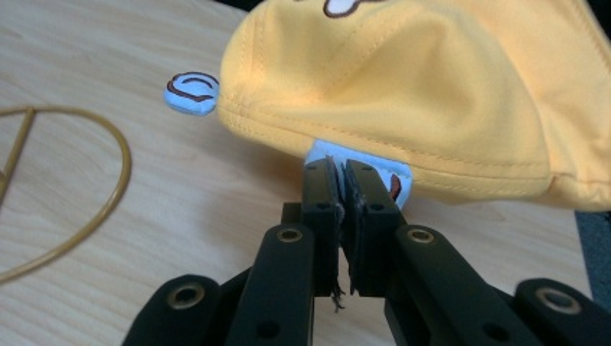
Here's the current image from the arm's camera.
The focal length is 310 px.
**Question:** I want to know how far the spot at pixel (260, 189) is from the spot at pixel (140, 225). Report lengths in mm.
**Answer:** 89 mm

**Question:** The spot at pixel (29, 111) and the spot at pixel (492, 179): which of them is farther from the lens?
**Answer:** the spot at pixel (29, 111)

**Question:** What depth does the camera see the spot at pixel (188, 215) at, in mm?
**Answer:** 228 mm

